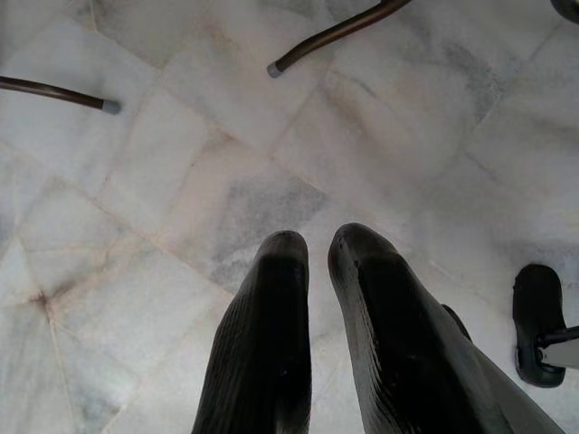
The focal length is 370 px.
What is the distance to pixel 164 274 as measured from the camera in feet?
2.309

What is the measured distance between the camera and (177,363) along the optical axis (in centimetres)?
69.1

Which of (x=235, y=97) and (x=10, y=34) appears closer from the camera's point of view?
(x=235, y=97)

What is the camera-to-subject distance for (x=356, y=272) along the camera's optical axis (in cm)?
7.3

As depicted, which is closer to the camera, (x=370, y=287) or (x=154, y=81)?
(x=370, y=287)

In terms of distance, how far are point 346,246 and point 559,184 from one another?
71.4cm

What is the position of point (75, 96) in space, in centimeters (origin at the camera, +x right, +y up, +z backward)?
(-41.7, 23.5, -69.6)

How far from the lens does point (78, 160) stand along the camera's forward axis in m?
0.746

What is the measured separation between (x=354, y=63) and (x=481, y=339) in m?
0.546

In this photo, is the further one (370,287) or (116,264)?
(116,264)

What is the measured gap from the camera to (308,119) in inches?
27.25

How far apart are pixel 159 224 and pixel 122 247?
8.8 centimetres

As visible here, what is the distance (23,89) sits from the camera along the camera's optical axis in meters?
0.674

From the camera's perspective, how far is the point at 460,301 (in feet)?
2.097

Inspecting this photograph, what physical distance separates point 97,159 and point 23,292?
307 millimetres

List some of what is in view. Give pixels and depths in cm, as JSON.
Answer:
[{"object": "floor tiles", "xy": [182, 181], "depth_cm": 71.2}]

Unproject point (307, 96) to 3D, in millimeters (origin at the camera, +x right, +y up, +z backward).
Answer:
(26, 233, -696)

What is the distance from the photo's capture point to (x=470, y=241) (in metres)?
0.645
